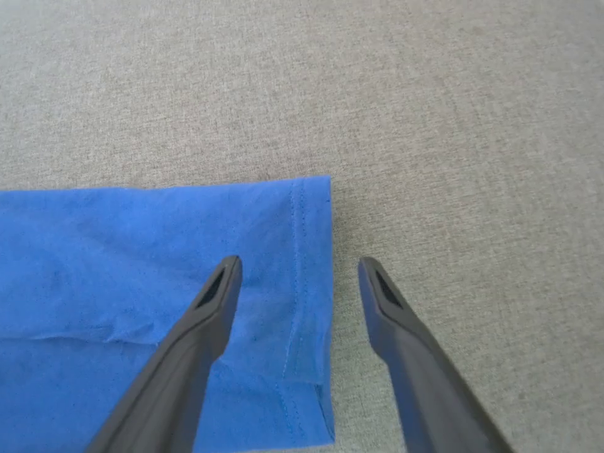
* **farther from camera (point column 441, row 231 vs the blue hem at pixel column 312, row 251):** point column 441, row 231
* **farther from camera (point column 540, row 394 vs point column 537, row 106):** point column 537, row 106
* **farther from camera (point column 482, row 38 vs point column 104, row 311):** point column 482, row 38
* **range to point column 253, row 232 (centimeters):** 14
* **lens-to-point column 139, row 336 distance (centimeters):** 14
* **real distance point column 540, row 394 to point column 139, row 336 (centimeters):** 19
* **est. distance the blue hem at pixel column 312, row 251 to point column 537, row 106 (centimeters):** 17
